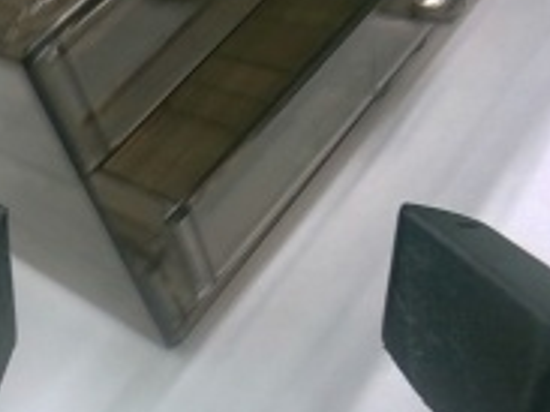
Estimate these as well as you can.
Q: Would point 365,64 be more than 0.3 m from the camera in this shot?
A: No.
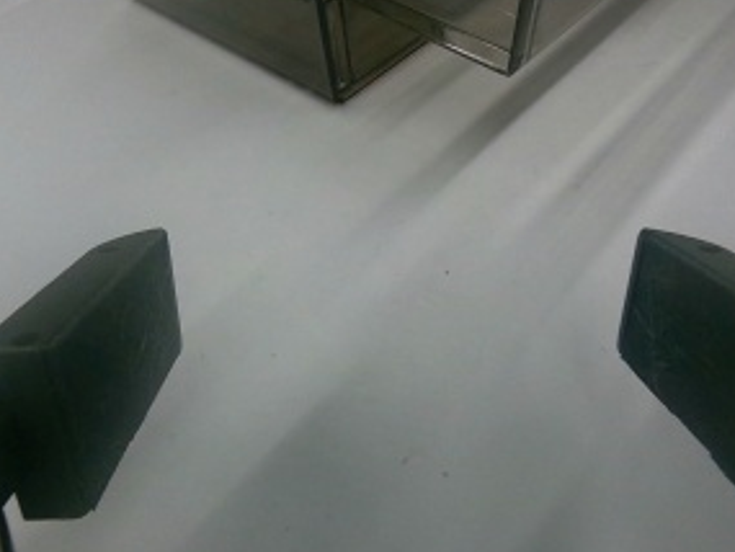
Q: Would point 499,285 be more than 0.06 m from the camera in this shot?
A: Yes.
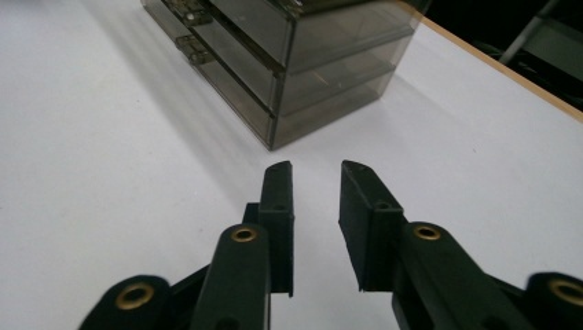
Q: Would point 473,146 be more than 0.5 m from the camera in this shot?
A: No.
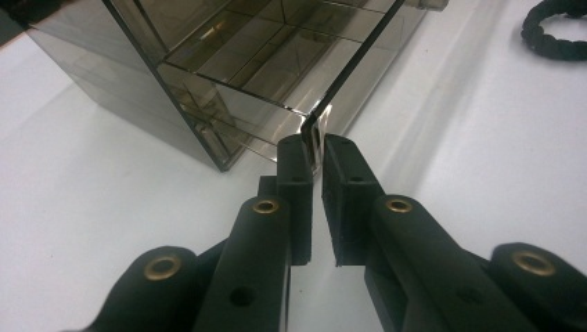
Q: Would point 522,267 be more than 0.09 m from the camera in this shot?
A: No.
